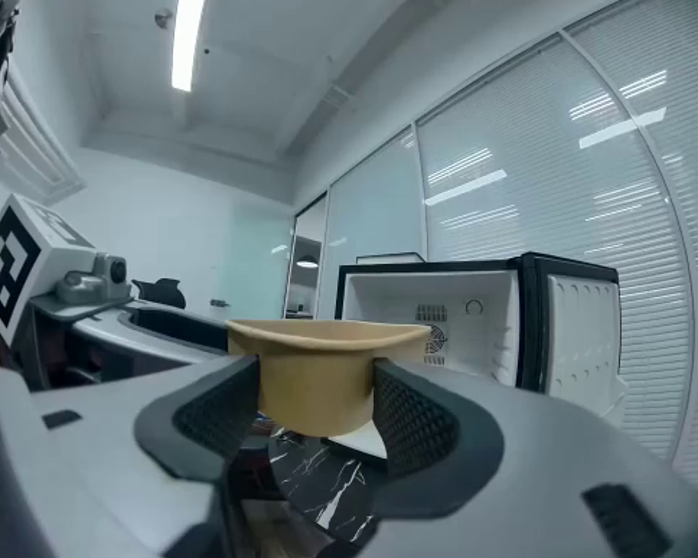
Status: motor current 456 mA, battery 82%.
Which object has the greater depth, the open fridge seen at (479,312) or pixel (254,351)? Reply in plain English.
Ranking the open fridge seen at (479,312) and pixel (254,351) by depth, the farther comes out as the open fridge seen at (479,312).

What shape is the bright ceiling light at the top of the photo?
It is a long, narrow rectangle.

What's the range from the camera to pixel (170,186)? Reply in plain English.
Judging by eye, pixel (170,186) is 1.88 m from the camera.

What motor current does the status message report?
456 mA

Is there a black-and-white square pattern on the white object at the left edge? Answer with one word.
Yes

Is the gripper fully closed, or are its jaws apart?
The jaws are apart, held open around a tan container.

